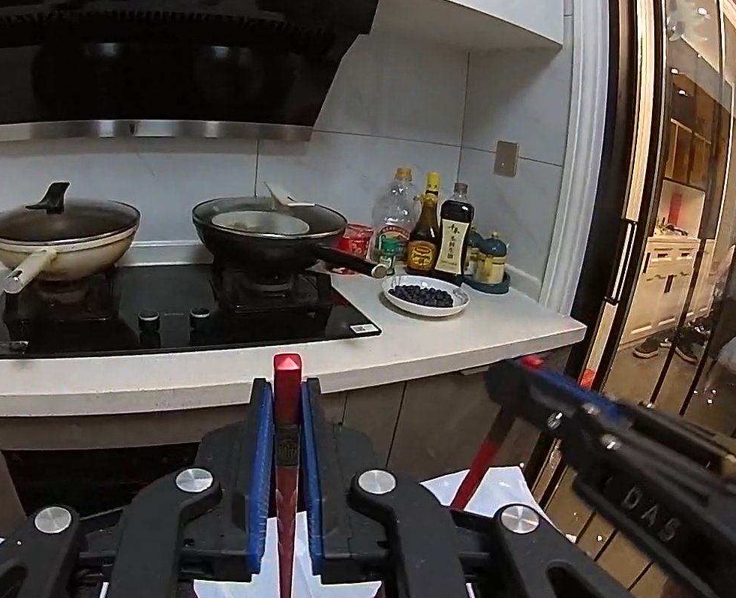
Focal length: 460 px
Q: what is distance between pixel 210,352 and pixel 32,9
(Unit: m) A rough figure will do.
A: My estimate is 0.68 m.
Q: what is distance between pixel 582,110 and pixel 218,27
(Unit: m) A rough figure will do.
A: My estimate is 0.84 m.
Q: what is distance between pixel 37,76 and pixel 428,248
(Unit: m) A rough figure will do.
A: My estimate is 1.03 m.
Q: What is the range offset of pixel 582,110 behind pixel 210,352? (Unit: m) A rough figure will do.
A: Roughly 0.24 m.
